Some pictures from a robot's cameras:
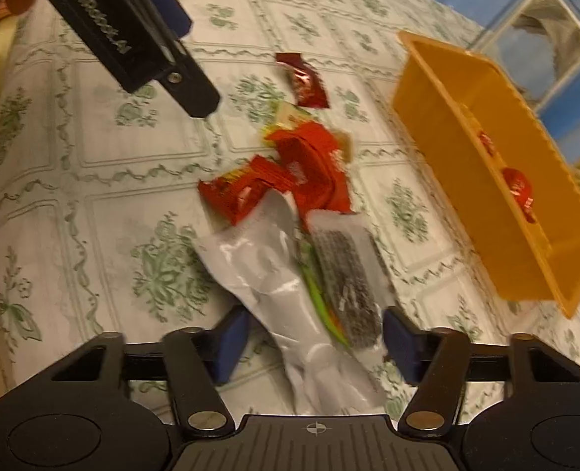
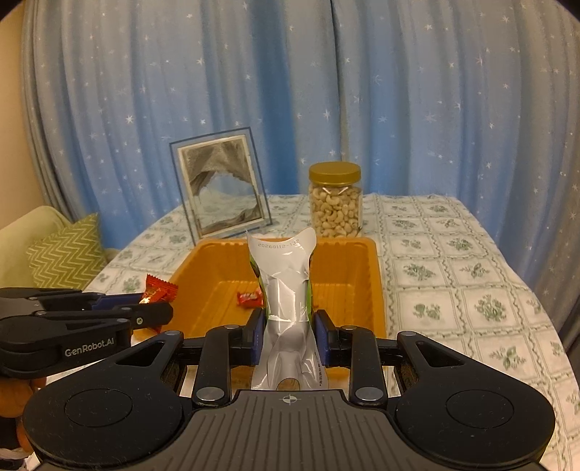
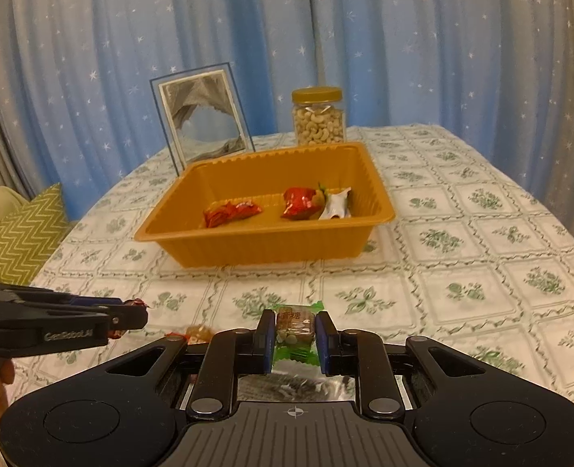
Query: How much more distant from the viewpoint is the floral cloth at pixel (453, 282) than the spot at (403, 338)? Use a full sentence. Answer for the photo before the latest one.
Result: From the camera, the floral cloth at pixel (453, 282) is more distant than the spot at (403, 338) by 27.8 centimeters.
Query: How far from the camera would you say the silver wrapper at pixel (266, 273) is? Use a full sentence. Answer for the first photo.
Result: The range from the camera to the silver wrapper at pixel (266, 273) is 16.7 centimeters.
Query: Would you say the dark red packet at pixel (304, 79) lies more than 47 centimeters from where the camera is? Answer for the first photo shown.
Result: No.
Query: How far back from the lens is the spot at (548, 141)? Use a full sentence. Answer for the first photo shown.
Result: Seen from the camera, the spot at (548, 141) lies at a depth of 34.9 centimeters.
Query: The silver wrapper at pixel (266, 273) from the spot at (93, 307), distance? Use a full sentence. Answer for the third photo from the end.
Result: Measured point to point, the silver wrapper at pixel (266, 273) and the spot at (93, 307) are 7.9 centimeters apart.
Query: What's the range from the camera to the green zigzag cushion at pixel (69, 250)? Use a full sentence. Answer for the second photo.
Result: Relative to the camera, the green zigzag cushion at pixel (69, 250) sits at a depth of 77.2 centimeters.
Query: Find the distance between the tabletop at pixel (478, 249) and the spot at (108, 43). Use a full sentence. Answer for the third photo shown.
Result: The spot at (108, 43) lies at a distance from the tabletop at pixel (478, 249) of about 109.9 centimeters.
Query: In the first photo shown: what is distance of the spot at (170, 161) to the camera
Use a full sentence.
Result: From the lens, the spot at (170, 161) is about 19.0 centimeters away.
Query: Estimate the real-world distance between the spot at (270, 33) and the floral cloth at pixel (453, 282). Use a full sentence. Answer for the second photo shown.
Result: Between the spot at (270, 33) and the floral cloth at pixel (453, 282), the distance is 77.9 centimeters.
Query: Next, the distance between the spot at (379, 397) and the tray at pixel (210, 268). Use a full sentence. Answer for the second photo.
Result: The segment joining the spot at (379, 397) and the tray at pixel (210, 268) has a length of 39.7 centimeters.
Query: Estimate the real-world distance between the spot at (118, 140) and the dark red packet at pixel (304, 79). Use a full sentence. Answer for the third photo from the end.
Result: The direct distance between the spot at (118, 140) and the dark red packet at pixel (304, 79) works out to 14.4 centimeters.
